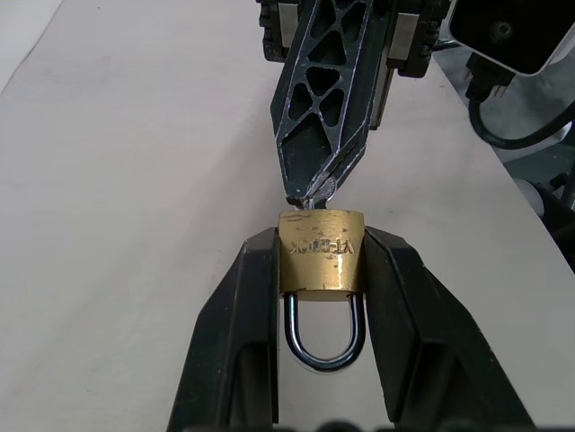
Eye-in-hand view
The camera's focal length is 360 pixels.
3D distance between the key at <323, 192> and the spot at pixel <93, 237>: 16.5 centimetres
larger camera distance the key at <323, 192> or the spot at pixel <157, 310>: the spot at pixel <157, 310>
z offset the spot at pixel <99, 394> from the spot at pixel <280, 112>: 5.8 centimetres
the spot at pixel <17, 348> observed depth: 16.8 centimetres
